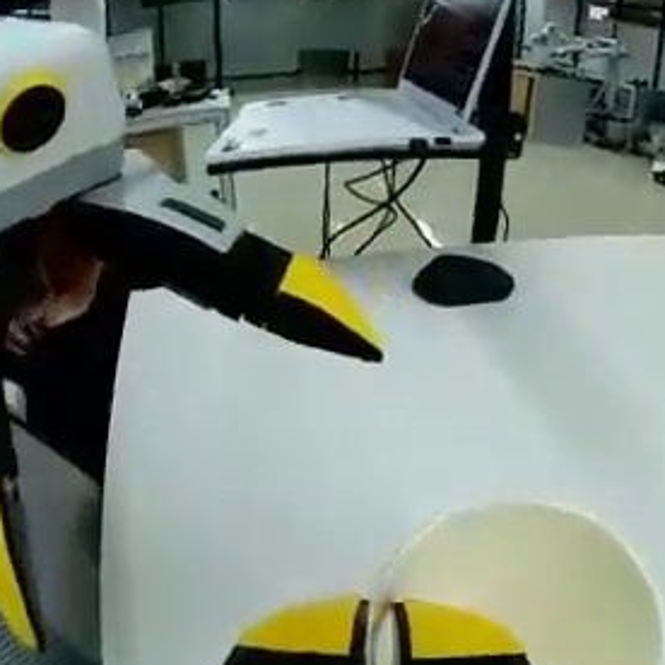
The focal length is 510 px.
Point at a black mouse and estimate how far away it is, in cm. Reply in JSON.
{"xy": [458, 280], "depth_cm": 50.8}
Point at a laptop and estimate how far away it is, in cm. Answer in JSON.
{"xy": [458, 34], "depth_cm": 47.3}
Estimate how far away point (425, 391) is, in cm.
39.7
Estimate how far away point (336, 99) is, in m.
0.66
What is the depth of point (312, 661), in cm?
7.9
